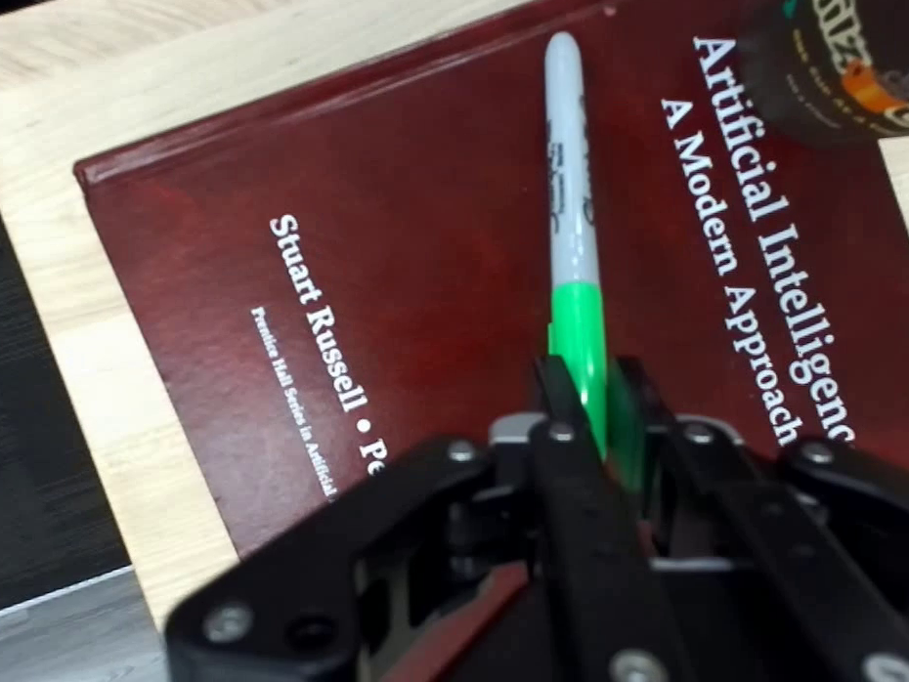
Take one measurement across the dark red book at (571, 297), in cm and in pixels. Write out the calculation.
True span ≈ 24.1 cm
Edge pixels: (186, 434), (890, 184)
Span in pixels = √((890 − 186)² + (434 − 184)²) = 747 px
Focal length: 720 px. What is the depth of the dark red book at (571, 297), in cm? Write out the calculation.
Depth = focal length × true span / span in pixels = 720 × 24.1 / 747 = 23.2 cm
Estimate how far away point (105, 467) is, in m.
0.255
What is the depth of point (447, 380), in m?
0.227
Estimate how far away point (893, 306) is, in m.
0.239
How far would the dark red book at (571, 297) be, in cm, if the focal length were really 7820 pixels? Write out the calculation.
Depth = focal length × true span / span in pixels = 7820 × 24.1 / 747 = 252.3 cm
